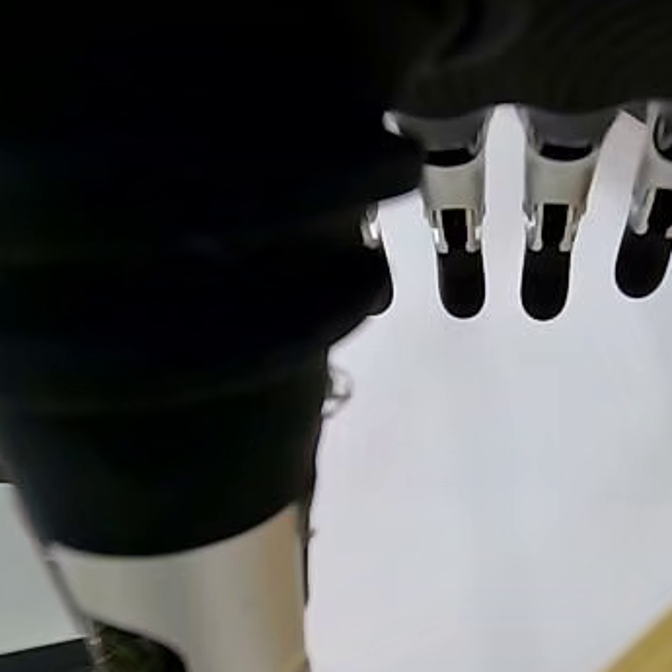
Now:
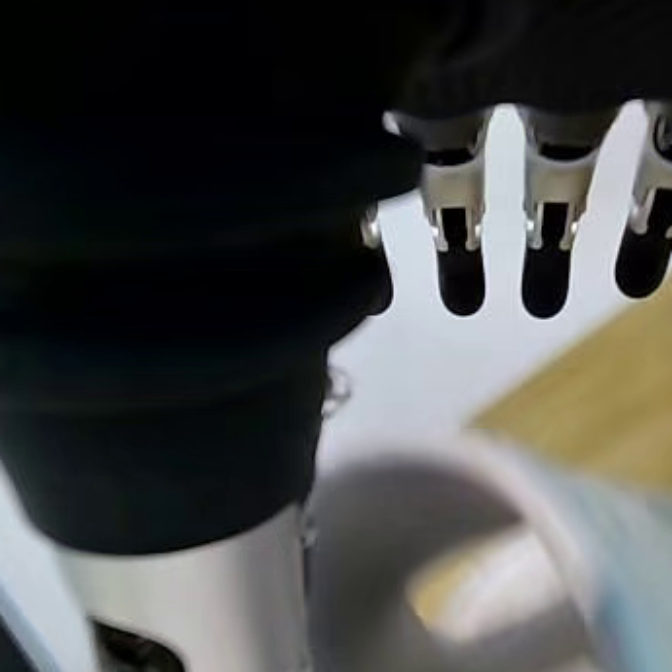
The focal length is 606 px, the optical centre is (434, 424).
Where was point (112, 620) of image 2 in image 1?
on the gripper
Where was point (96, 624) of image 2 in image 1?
on the gripper
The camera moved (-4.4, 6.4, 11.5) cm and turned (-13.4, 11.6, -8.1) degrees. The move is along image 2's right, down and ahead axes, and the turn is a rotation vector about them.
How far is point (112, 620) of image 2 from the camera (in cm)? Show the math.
Match in image 1: it moves with the camera, so can't triangulate
Depth by eye ≈ 6.2 cm
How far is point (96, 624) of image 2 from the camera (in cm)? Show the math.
Match in image 1: it moves with the camera, so can't triangulate
Depth by eye ≈ 6.4 cm
